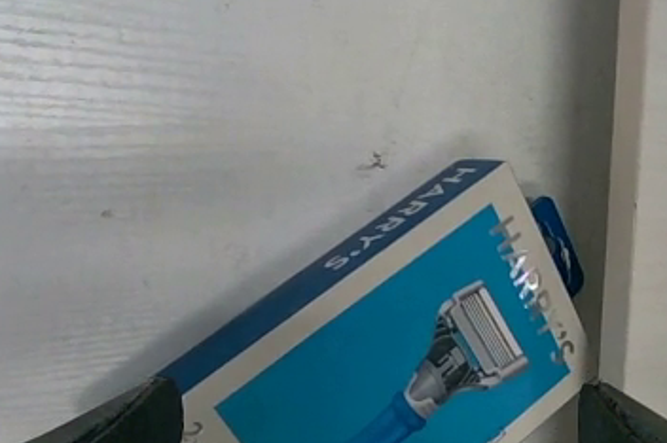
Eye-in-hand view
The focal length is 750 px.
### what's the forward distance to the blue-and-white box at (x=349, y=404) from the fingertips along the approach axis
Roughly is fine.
3 inches

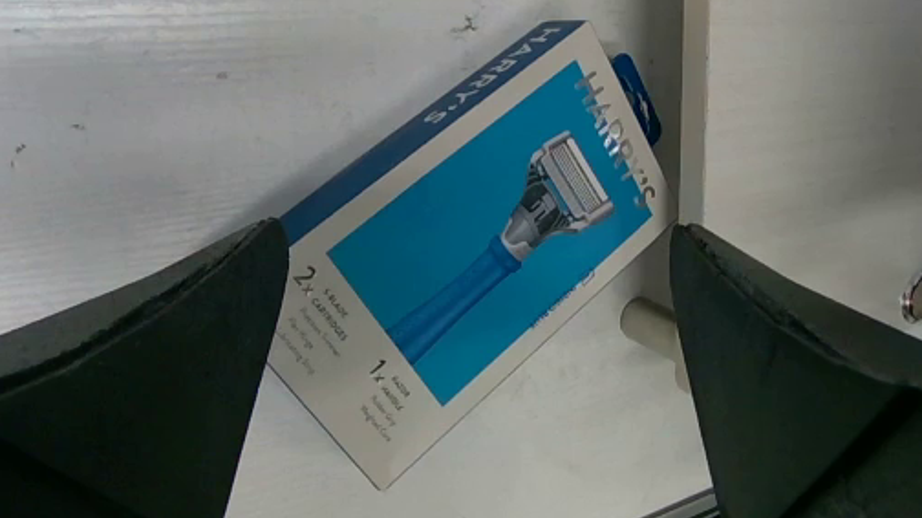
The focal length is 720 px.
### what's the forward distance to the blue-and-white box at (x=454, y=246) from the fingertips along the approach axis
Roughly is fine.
3 inches

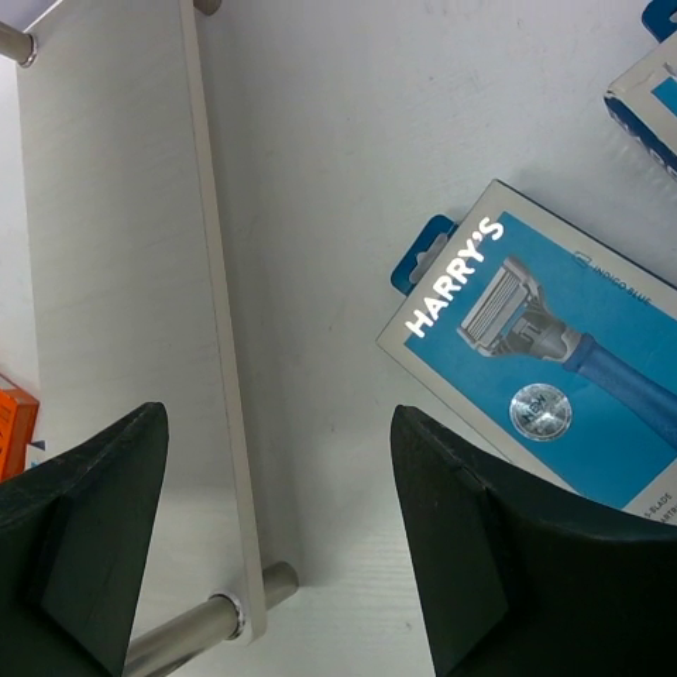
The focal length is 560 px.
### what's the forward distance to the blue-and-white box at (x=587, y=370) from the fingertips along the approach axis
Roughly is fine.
3 inches

